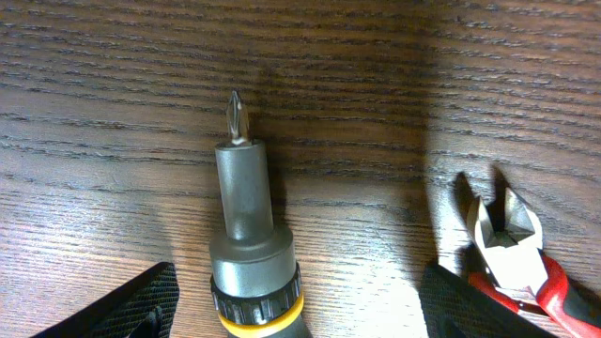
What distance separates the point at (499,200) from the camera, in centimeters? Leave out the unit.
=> 8
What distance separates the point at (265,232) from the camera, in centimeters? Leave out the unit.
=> 8
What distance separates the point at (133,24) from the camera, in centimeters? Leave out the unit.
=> 7
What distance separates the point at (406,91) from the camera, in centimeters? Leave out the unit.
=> 7
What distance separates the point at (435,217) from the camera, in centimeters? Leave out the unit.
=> 9
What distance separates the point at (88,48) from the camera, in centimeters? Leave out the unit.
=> 7
